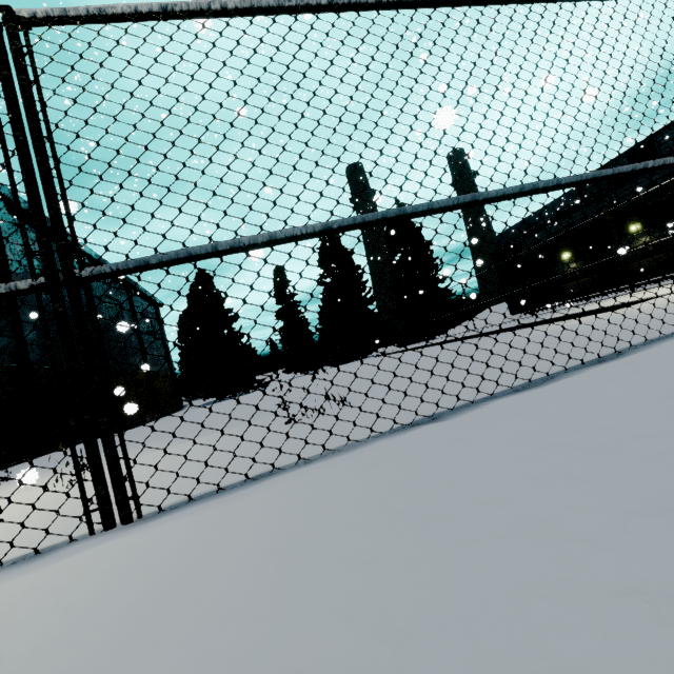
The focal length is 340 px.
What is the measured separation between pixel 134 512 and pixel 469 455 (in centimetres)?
190

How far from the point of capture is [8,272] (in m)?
19.1

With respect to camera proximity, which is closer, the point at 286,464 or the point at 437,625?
the point at 437,625

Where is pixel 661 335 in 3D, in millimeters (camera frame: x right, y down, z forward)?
(2653, -13, 2752)

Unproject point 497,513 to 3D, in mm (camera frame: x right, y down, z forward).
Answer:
(449, 493, 942)

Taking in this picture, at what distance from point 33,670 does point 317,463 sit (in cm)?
125

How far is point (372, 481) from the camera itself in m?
1.40

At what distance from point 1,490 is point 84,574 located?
8.09 meters

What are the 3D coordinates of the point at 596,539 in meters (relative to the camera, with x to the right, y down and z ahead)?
(0.58, 0.45, 0.75)

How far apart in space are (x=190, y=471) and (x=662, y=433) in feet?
9.11

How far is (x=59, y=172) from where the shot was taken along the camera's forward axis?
75.0 inches

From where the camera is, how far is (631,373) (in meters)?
1.94

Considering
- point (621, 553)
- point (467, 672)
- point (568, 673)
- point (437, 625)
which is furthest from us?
point (621, 553)

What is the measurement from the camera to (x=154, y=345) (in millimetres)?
43875

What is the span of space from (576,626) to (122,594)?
49.5 inches

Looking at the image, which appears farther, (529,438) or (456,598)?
(529,438)

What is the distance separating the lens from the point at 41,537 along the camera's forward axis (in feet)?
6.39

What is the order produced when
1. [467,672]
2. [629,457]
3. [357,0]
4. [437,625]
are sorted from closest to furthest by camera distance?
[467,672], [437,625], [629,457], [357,0]

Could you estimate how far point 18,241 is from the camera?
21.4 m

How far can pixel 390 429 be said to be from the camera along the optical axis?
6.88 ft

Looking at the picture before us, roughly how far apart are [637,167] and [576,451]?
285 centimetres

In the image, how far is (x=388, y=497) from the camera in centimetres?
125

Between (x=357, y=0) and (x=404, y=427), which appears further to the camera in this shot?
(x=357, y=0)
